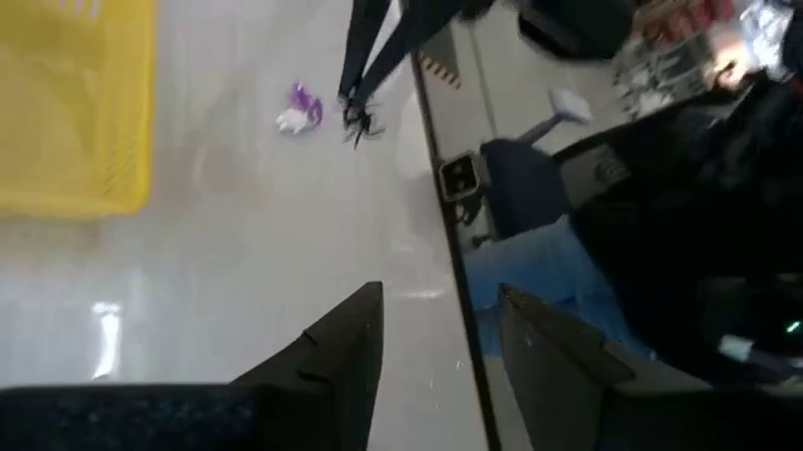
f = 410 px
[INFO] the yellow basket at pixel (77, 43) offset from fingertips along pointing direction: 159 mm.
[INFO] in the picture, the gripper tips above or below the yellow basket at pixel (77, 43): Below.
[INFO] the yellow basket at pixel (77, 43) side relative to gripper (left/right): Left.
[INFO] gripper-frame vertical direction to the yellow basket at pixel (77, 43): Up.
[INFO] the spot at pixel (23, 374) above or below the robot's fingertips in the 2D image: Below.
